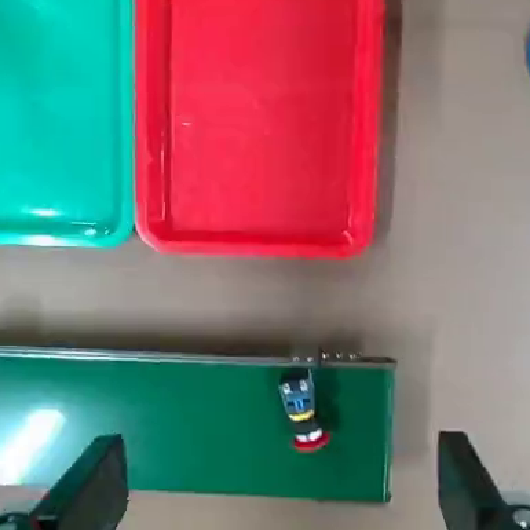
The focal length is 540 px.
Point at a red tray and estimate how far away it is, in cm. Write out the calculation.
Location: (260, 29)
Edge pixels: (138, 98), (379, 98)
Size in the image = 379 - 138 = 241 px
Real size: about 25.9 cm
Depth = focal length * real size / size in the image = 540 * 25.9 / 241 = 58.0 cm
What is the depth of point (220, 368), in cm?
56.6
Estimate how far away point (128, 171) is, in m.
0.586
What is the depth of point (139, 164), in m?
0.580
